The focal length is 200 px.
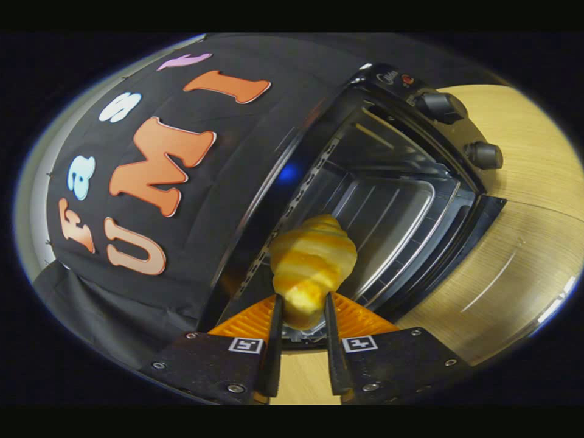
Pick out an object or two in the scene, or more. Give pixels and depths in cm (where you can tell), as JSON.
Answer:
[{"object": "open toaster oven", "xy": [395, 201]}, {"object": "small red light", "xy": [407, 79]}, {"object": "light wooden desk", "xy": [529, 244]}, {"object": "croissant", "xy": [313, 262], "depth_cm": 13.5}, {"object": "black cloth wall", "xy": [201, 244]}]

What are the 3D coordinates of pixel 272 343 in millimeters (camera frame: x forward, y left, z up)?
(75, 10, -66)

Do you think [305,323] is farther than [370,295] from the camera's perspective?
No

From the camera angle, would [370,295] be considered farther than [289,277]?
Yes

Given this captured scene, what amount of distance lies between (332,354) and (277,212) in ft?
0.299

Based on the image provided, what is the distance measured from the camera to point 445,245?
0.497ft

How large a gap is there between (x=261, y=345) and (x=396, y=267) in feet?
0.560

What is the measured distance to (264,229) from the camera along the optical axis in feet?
0.388

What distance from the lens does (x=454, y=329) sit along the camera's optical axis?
10.8cm

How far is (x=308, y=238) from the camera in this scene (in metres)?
0.150

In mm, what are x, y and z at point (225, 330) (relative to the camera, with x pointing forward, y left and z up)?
(83, 35, -65)

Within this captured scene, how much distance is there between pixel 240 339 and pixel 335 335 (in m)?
0.043

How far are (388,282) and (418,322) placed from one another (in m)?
0.067

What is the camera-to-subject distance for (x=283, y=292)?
0.414ft

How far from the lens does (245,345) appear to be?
6.4 centimetres

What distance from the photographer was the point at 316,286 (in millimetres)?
125

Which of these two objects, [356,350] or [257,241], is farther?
[257,241]

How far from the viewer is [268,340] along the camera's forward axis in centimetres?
7.7
